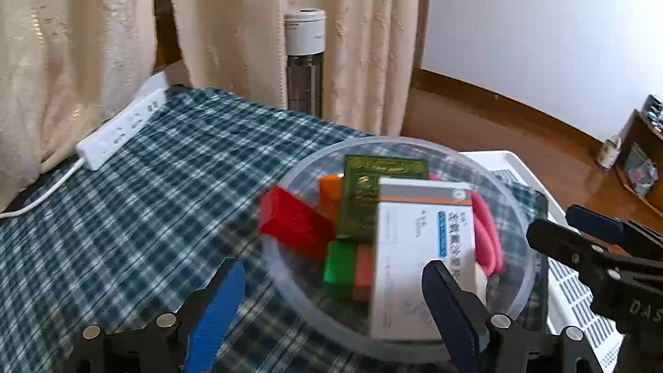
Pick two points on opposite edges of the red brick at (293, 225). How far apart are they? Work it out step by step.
Real size: about 3.6 cm
Edge pixels: (282, 245), (307, 204)
Size in pixels = sqrt((307 - 282)^2 + (245 - 204)^2) = 48 px
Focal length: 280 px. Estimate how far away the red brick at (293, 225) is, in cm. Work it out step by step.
Depth = focal length * real size / size in pixels = 280 * 3.6 / 48 = 21.0 cm
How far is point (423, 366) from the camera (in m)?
0.155
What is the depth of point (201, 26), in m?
0.464
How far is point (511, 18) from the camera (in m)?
1.671
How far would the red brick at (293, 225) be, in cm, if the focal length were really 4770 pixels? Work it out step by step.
Depth = focal length * real size / size in pixels = 4770 * 3.6 / 48 = 357.8 cm
